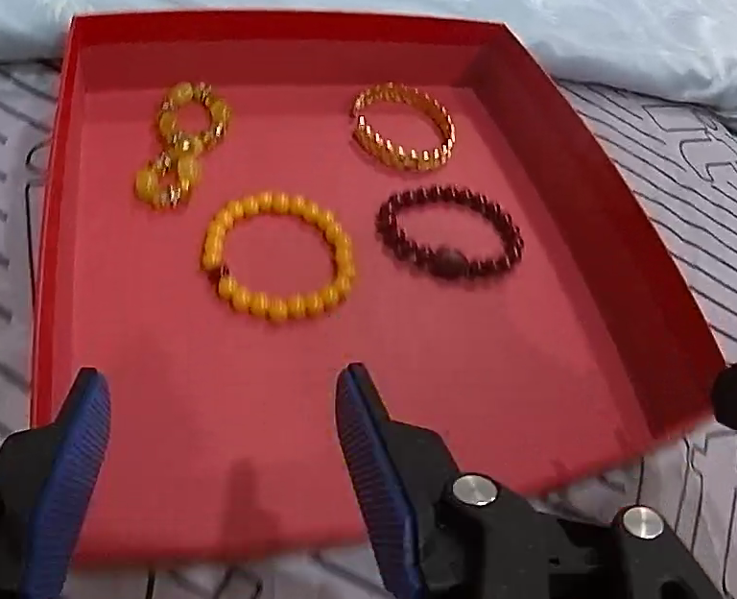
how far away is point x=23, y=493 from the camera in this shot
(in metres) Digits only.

0.073

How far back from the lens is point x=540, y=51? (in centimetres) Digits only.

35.1

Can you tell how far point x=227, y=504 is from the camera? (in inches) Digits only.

7.3

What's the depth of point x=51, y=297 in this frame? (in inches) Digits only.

6.7

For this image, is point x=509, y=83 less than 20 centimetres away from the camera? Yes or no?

No

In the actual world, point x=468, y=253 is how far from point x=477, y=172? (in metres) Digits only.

0.058

